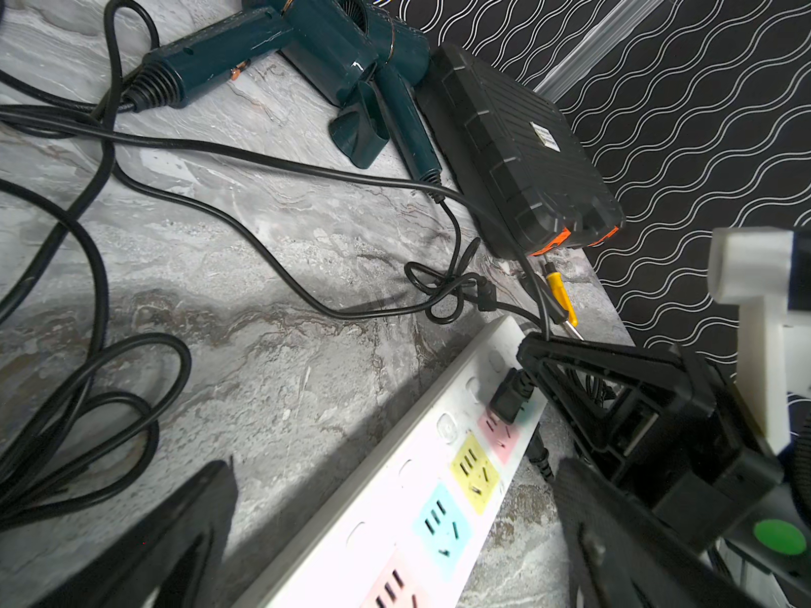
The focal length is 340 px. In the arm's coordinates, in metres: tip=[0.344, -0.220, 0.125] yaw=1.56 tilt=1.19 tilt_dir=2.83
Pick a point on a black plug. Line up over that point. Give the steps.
Black plug: pixel (514, 391)
Spot straight below the gripper: (263, 509)
Error right in the picture ≈ 0.160 m
Error up in the picture ≈ 0.077 m
Picture right, in the arm's axes = (cos(yaw), sin(yaw)) = (cos(1.56), sin(1.56)) = (0.011, 1.000)
Picture up, in the arm's axes = (-sin(yaw), cos(yaw)) = (-1.000, 0.011)
Move = error right × picture right + error up × picture up = 0.160 × (0.011, 1.000) + 0.077 × (-1.000, 0.011) = (-0.075, 0.161) m
Target = tip + move = (0.344, -0.220) + (-0.075, 0.161) = (0.269, -0.059) m
Length of the move = √((-0.075)² + 0.161²) = 0.178 m
Already lined up (within 0.02 m)? 0.178 ≥ 0.02, so no
